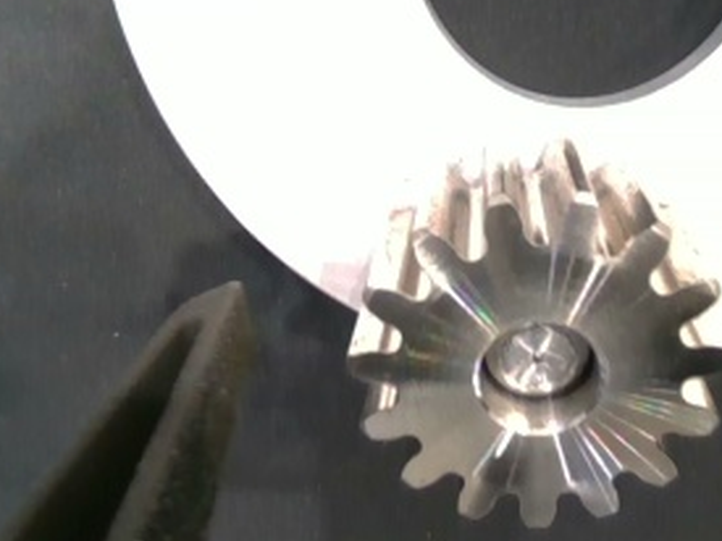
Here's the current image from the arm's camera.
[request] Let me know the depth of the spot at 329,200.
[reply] 14.1 centimetres
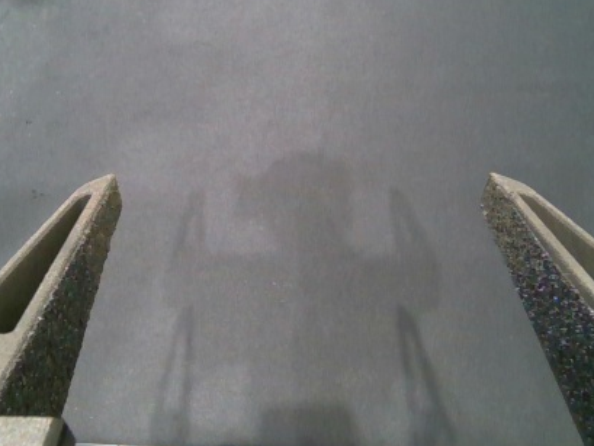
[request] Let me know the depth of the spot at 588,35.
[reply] 29.2 centimetres
